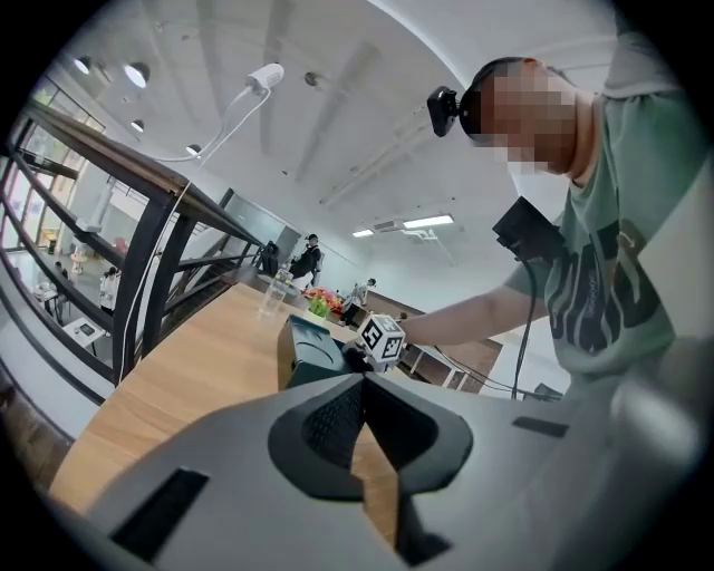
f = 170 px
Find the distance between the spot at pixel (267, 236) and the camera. Somewhere near 6.09 meters.
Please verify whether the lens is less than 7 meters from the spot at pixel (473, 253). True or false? True.
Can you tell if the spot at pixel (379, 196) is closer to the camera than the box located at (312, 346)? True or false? False.
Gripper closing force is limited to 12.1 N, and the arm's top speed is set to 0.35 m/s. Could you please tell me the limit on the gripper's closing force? 12.1 N
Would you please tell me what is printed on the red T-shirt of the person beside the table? The T-shirt is actually green, and it has a dark graphic with lettering on the front.
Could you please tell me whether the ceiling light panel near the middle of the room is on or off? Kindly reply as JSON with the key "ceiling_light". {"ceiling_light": "on"}
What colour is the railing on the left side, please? Mostly black or dark
